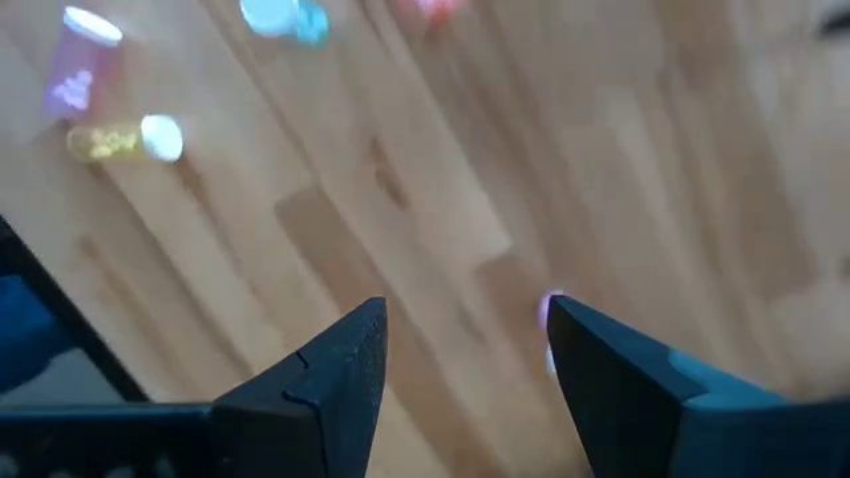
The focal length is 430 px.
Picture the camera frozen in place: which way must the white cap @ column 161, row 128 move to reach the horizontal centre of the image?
right
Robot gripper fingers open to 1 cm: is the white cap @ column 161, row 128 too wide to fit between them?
yes
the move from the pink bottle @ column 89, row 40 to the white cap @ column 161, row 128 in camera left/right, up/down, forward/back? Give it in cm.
3.7 cm to the right, then 5.1 cm down, then 1.3 cm forward
